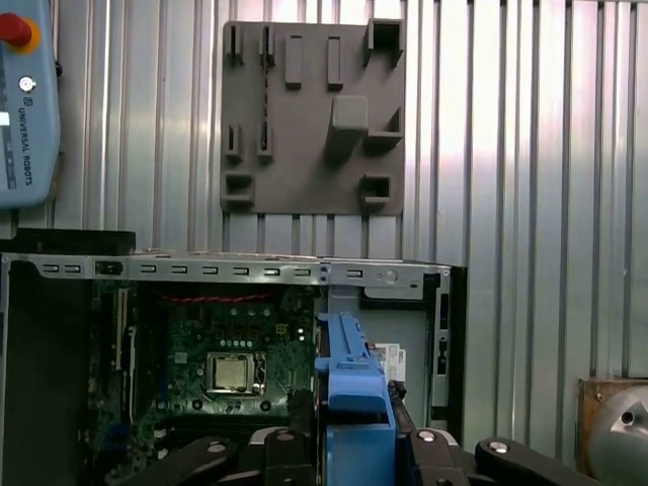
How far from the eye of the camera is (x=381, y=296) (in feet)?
0.96

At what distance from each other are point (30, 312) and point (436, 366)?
32.2cm

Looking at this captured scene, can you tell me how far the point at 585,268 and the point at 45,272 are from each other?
544mm

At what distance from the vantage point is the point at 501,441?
107mm

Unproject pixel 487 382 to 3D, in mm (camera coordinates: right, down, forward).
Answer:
(192, 158, 468)

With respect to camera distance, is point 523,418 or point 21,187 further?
point 523,418

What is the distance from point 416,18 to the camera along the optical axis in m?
0.47

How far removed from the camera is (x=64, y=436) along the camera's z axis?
0.39 meters

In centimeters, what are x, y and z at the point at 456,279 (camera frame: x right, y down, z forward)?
(9.8, 2.4, 29.6)

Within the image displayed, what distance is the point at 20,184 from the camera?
0.41m

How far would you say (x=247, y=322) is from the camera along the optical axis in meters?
0.44

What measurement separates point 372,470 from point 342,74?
421 millimetres

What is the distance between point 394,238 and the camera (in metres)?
0.46

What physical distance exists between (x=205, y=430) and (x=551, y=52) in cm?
59.2

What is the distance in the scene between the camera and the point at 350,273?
292 millimetres

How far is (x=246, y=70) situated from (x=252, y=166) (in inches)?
4.29

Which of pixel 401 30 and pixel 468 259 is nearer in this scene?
pixel 401 30

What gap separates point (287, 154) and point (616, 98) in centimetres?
40.1

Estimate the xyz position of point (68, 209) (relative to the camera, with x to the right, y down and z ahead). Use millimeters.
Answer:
(-288, -43, 447)

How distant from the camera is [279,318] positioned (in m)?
0.44

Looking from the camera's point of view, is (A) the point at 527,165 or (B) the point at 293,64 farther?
(A) the point at 527,165
